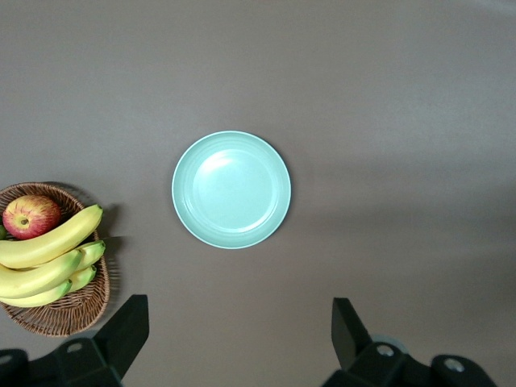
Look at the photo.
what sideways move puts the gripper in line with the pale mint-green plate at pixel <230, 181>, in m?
0.043 m to the left

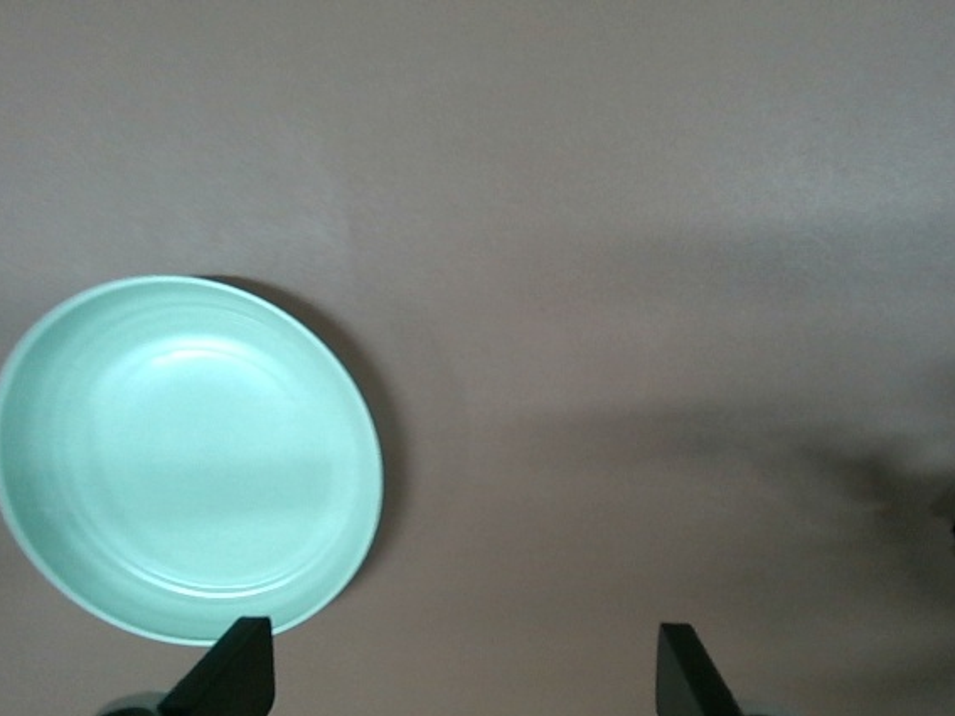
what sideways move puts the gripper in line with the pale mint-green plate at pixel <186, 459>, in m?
0.165 m to the left

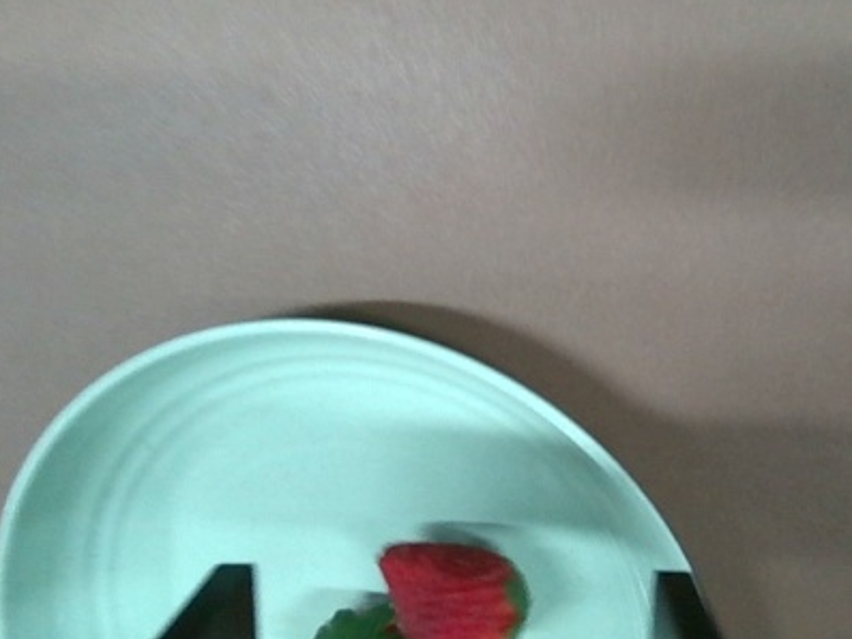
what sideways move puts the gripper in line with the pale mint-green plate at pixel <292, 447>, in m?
0.048 m to the left

